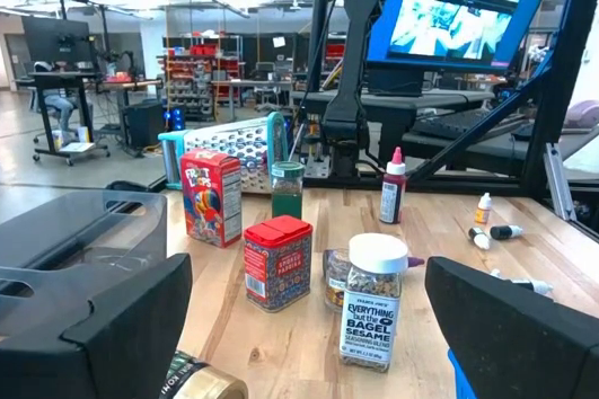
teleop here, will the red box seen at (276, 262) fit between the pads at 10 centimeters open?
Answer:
Yes.
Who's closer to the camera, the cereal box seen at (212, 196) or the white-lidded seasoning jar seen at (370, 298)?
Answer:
The white-lidded seasoning jar.
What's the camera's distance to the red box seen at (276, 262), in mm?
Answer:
381 millimeters.
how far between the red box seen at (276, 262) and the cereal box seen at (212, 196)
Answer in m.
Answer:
0.178 meters.
